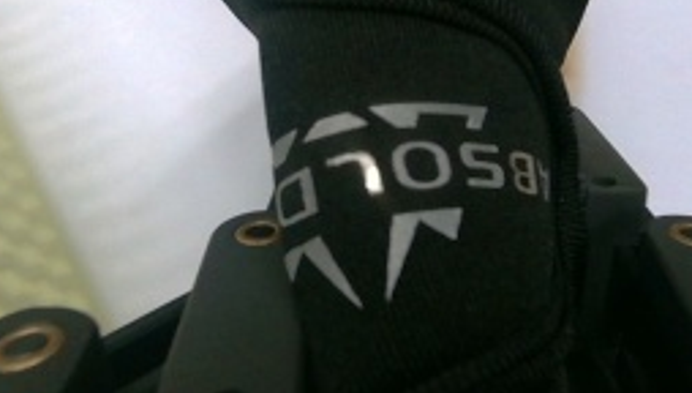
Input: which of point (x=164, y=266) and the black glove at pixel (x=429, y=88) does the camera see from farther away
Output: point (x=164, y=266)
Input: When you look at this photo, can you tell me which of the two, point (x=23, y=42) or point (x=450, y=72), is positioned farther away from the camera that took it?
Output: point (x=23, y=42)
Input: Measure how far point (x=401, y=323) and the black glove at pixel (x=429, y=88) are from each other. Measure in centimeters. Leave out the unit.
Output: 2.8
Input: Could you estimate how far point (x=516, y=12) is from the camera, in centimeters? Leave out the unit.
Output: 7.9
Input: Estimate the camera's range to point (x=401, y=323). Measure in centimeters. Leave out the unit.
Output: 6.4
